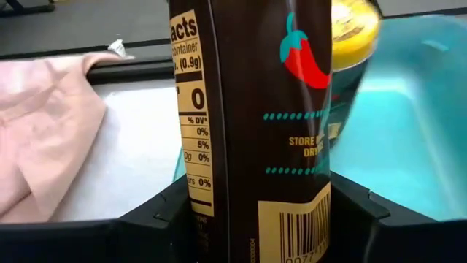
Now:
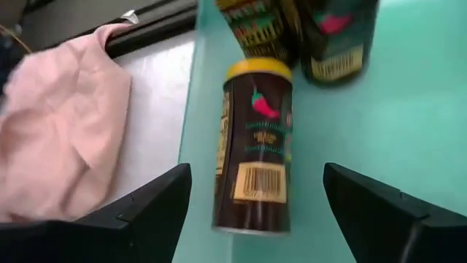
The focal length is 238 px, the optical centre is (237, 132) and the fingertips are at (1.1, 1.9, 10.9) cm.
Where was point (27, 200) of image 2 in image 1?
out of view
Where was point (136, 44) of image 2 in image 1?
[120, 79]
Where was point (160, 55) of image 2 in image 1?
[143, 94]
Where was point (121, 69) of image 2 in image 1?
[99, 99]
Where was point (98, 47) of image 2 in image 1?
[80, 72]
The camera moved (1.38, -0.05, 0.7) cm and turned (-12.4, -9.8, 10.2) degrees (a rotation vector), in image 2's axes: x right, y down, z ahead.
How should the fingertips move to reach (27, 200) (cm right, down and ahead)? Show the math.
Match in image 1: out of view, so can't triangulate
Depth by eye ≈ 23.9 cm
Right of the camera ≈ -21.5 cm
Down from the camera ≈ 6.9 cm
Offset = (right, down, depth) - fingertips = (-21.5, 6.9, 23.9) - (1.1, 1.9, 10.9) = (-22.6, 5.0, 13.0) cm
Between the fingers? no
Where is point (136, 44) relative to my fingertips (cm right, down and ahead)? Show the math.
Match in image 1: (120, 79)
Lens distortion: small
Without the rotation = (120, 79) rotated by (12.4, 9.8, -10.2) degrees = (150, 46)
Shift in x = 150 - 136 = 14 px
Pixels from centre = 150 - 237 = -87 px
Depth = (focal length × move right - pixels from centre × move ahead) / shift = (238 × 1.38 - (-87) × 0.7) / 14 = (328.44 - (-60.9)) / 14 = 389.34 / 14 = 27.8 cm
Right of the camera = (x - centre x) × depth / focal length = (136 - 237) × 27.8 / 238 = -11.8 cm
Down from the camera = (y - centre y) × depth / focal length = (44 - 132) × 27.8 / 238 = -10.3 cm
Offset = (right, down, depth) - fingertips = (-11.8, -10.3, 27.8) - (1.1, 1.9, 10.9) = (-12.9, -12.2, 16.9) cm
Between the fingers? no
